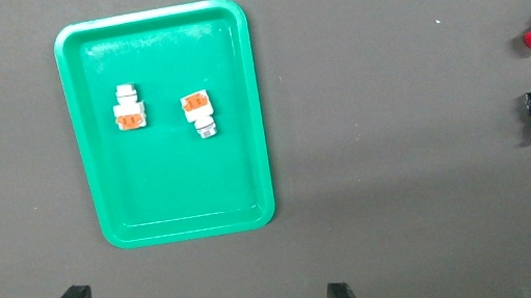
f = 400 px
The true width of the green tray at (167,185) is 26.6 cm.
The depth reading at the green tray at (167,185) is 61.9 cm.
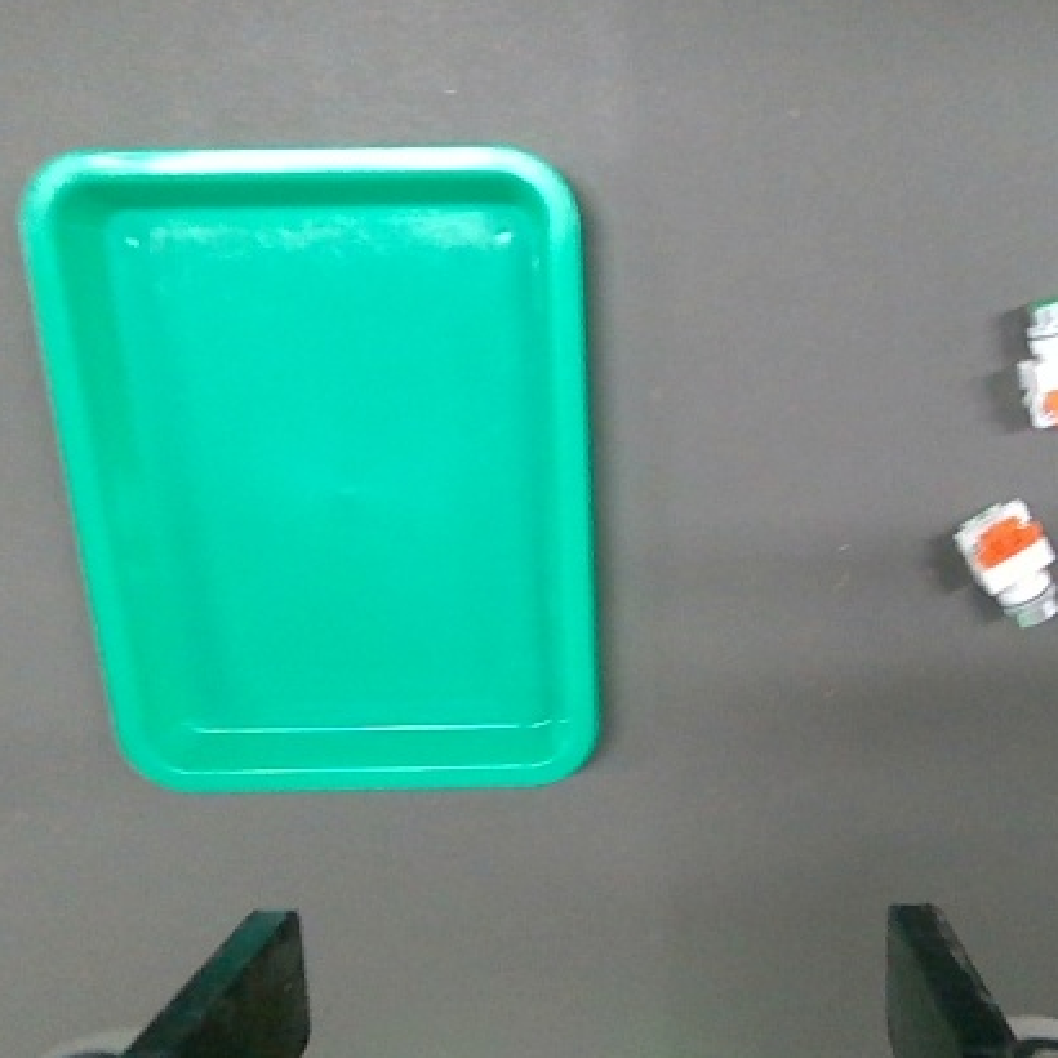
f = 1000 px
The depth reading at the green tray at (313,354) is 51.8 cm.
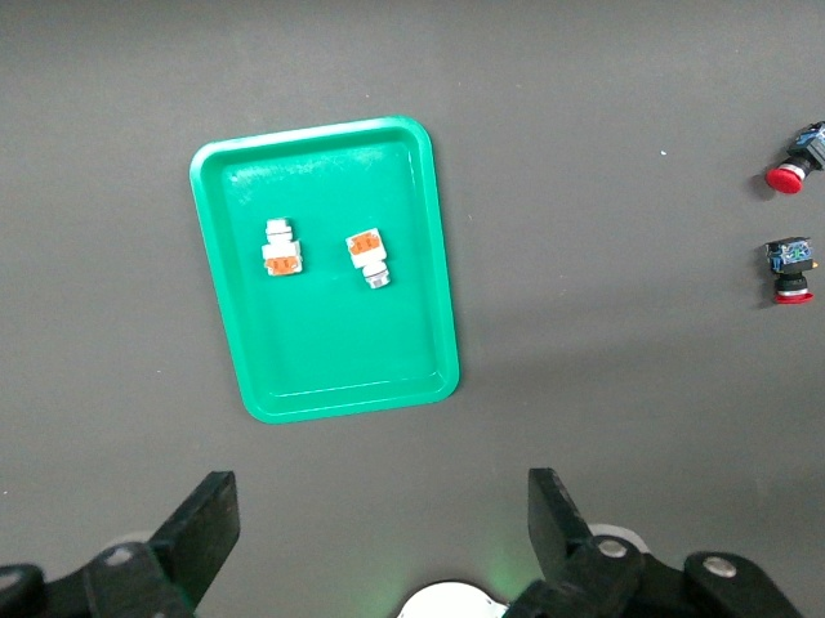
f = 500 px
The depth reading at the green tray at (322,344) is 61.7 cm.
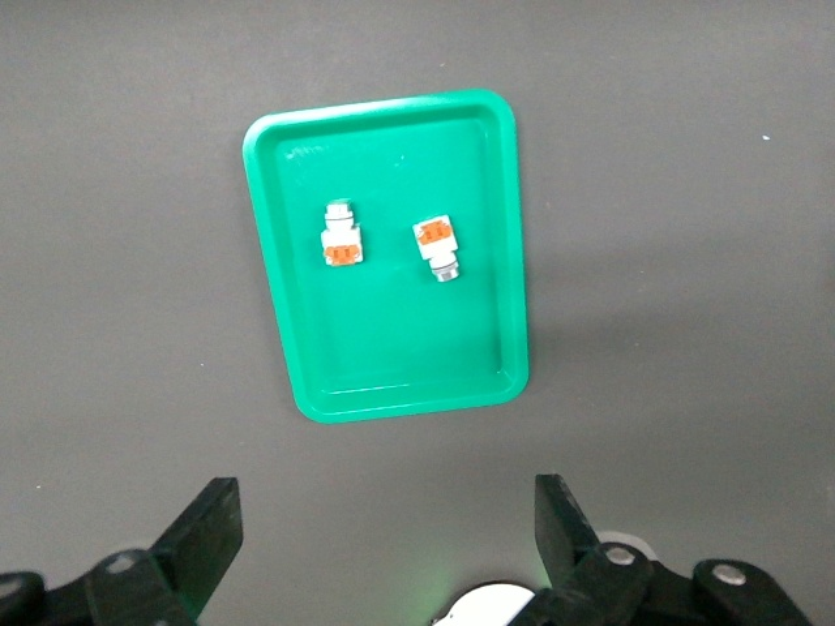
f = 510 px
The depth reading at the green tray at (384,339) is 57.8 cm.
